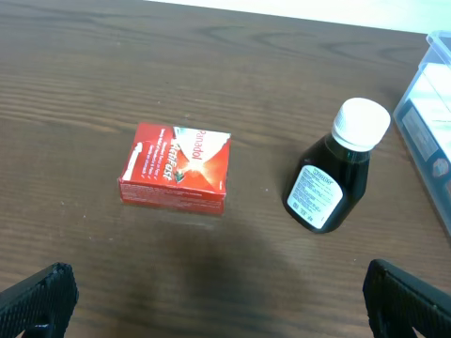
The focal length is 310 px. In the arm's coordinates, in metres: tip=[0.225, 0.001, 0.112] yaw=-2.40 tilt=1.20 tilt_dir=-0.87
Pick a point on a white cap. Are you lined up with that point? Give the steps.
White cap: at (362, 122)
Going straight down, the gripper lands: below the picture
Offset right in the picture ≈ 0.092 m
Offset up in the picture ≈ 0.105 m
Picture right, in the arm's axes = (cos(yaw), sin(yaw)) = (cos(-2.40), sin(-2.40)) = (-0.737, -0.675)
Picture up, in the arm's axes = (-sin(yaw), cos(yaw)) = (0.675, -0.737)
Move = offset right × picture right + offset up × picture up = 0.092 × (-0.737, -0.675) + 0.105 × (0.675, -0.737) = (0.003, -0.139) m
New position = tip + move = (0.225, 0.001) + (0.003, -0.139) = (0.228, -0.138) m
Distance to move = √(0.003² + (-0.139)²) = 0.139 m
Lined up (within 0.02 m)? 0.139 ≥ 0.02, so no
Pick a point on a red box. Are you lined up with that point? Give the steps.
Red box: at (174, 177)
Going straight down, the gripper lands: below the picture
Offset right in the picture ≈ -0.020 m
Offset up in the picture ≈ 0.119 m
Picture right, in the arm's axes = (cos(yaw), sin(yaw)) = (cos(-2.40), sin(-2.40)) = (-0.737, -0.675)
Picture up, in the arm's axes = (-sin(yaw), cos(yaw)) = (0.675, -0.737)
Move = offset right × picture right + offset up × picture up = -0.020 × (-0.737, -0.675) + 0.119 × (0.675, -0.737) = (0.095, -0.074) m
New position = tip + move = (0.225, 0.001) + (0.095, -0.074) = (0.320, -0.073) m
Distance to move = √(0.095² + (-0.074)²) = 0.120 m
Lined up (within 0.02 m)? 0.120 ≥ 0.02, so no
